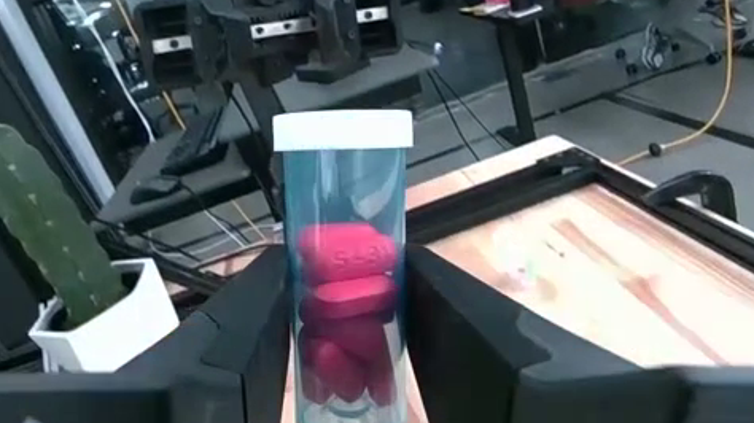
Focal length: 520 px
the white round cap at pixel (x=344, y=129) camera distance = 0.09 metres
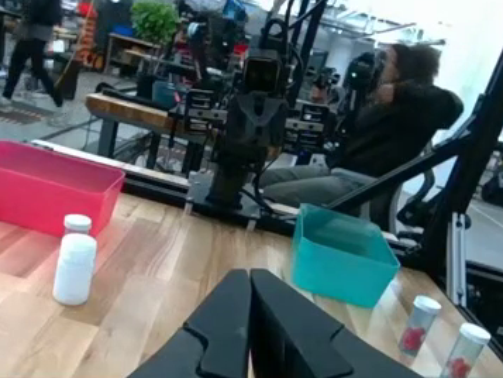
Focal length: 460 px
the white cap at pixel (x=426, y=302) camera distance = 0.49 metres
